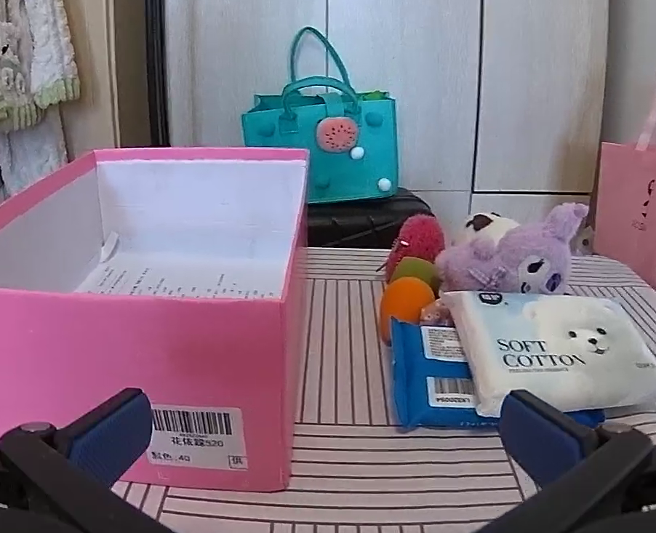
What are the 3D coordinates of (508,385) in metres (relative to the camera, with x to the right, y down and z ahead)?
(0.098, 0.065, 0.280)

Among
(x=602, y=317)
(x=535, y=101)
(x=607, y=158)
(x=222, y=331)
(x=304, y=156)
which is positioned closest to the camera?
(x=222, y=331)

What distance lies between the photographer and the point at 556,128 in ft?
4.011

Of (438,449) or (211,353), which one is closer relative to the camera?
(211,353)

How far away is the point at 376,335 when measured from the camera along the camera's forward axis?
0.403 metres

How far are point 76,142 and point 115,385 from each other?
3.971 ft

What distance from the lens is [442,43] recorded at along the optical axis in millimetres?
1130

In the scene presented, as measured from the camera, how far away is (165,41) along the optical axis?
1082mm

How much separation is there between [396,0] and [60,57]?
751 mm

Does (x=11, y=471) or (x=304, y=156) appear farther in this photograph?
(x=304, y=156)

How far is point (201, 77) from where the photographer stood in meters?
1.121

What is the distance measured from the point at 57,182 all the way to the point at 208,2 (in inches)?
32.52

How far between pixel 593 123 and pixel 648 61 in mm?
241

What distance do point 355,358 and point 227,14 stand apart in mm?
953

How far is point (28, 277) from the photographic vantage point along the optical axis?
35.8cm

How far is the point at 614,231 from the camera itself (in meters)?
1.055

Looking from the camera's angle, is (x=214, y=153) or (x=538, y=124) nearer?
(x=214, y=153)

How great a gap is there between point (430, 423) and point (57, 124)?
4.027 feet

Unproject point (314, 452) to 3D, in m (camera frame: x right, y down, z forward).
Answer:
(-0.007, 0.102, 0.286)

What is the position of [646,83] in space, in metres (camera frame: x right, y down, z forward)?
(0.721, -0.415, 1.030)

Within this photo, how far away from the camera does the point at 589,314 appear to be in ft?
1.109

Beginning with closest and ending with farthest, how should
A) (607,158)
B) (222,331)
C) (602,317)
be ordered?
1. (222,331)
2. (602,317)
3. (607,158)

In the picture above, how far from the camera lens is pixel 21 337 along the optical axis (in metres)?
0.215
